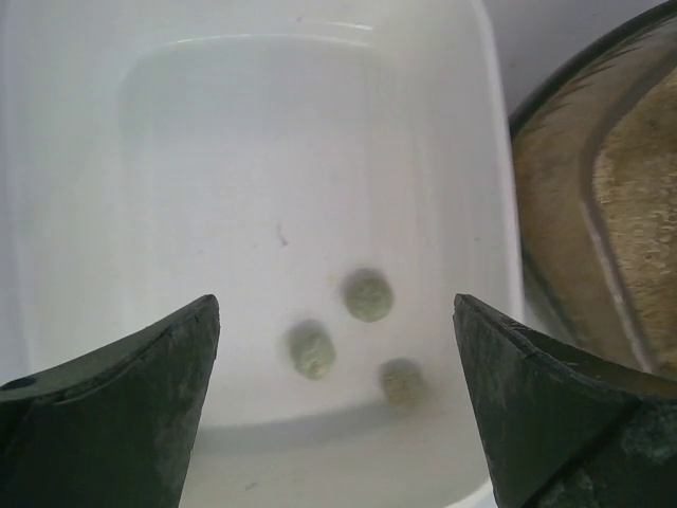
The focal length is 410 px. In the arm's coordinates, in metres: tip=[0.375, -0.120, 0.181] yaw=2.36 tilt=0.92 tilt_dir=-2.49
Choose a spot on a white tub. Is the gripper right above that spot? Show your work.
White tub: pixel (248, 152)
Going straight down, the gripper lands at: (300, 287)
Offset right in the picture ≈ -0.039 m
Offset up in the picture ≈ 0.099 m
Picture right, in the arm's axes = (cos(yaw), sin(yaw)) = (cos(2.36), sin(2.36)) = (-0.710, 0.704)
Picture up, in the arm's axes = (-sin(yaw), cos(yaw)) = (-0.704, -0.710)
Move = offset right · picture right + offset up · picture up = -0.039 · (-0.710, 0.704) + 0.099 · (-0.704, -0.710) = (-0.042, -0.098) m
New position = tip + move = (0.375, -0.120) + (-0.042, -0.098) = (0.333, -0.218) m
Distance to move = √((-0.042)² + (-0.098)²) = 0.107 m
Lined up (within 0.02 m)? 0.107 ≥ 0.02, so no
